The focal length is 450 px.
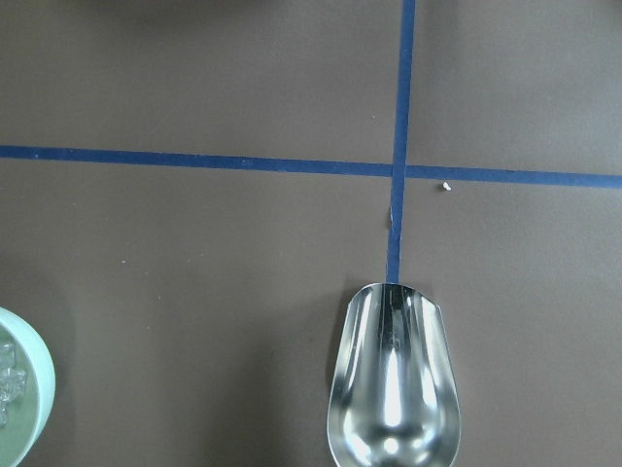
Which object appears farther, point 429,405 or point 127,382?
point 127,382

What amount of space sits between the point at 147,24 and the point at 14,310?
0.823 feet

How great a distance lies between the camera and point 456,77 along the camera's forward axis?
353 mm

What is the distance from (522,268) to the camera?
14.05 inches

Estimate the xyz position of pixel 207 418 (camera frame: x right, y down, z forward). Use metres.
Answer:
(-0.084, 0.150, 0.360)

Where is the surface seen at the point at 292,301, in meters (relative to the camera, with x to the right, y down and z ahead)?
(-0.016, 0.055, 0.358)

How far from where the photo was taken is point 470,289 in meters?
0.357

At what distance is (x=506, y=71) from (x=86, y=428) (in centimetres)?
43.9

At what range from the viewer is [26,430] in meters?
0.329

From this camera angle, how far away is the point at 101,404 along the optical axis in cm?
36.0

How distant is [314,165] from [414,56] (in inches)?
4.56

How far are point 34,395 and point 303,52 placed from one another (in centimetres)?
33.8

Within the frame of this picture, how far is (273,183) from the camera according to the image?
1.167 feet

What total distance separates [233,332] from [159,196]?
12.3 centimetres

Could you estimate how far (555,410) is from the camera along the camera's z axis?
35.9 centimetres

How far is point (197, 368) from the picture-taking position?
360 mm

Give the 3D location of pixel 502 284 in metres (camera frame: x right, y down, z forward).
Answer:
(0.151, 0.042, 0.357)

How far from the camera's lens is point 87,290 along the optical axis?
1.176ft

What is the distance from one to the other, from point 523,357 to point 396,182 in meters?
0.173
